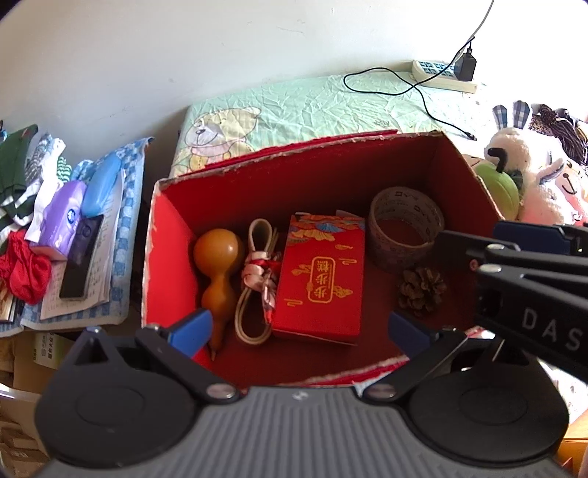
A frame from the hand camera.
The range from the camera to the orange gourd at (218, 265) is eleven inches.
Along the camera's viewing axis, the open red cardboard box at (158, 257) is eight inches out.
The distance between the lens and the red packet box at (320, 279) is ten inches.
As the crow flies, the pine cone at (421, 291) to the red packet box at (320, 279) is four inches.
